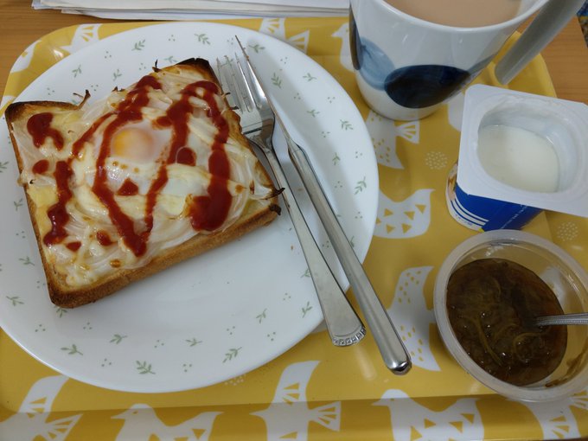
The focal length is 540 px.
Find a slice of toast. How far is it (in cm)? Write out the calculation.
Position in the image: (135, 181)
Edge pixels: (31, 217), (246, 139)
Size in pixels = sqrt((246 - 31)**2 + (217 - 139)**2) = 229 px
Physical size ~ 11.8 cm
Distance from the camera = focal length * physical size / size in pixels = 540 * 11.8 / 229 = 27.8 cm
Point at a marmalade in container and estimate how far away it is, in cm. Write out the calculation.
Position in the image: (505, 320)
Edge pixels: (464, 265), (547, 375)
Size in pixels = sqrt((547 - 464)**2 + (375 - 265)**2) = 138 px
Physical size ~ 6.9 cm
Distance from the camera = focal length * physical size / size in pixels = 540 * 6.9 / 138 = 27.0 cm
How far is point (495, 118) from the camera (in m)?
0.293
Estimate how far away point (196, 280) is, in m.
0.284
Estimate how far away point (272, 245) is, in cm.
29.2
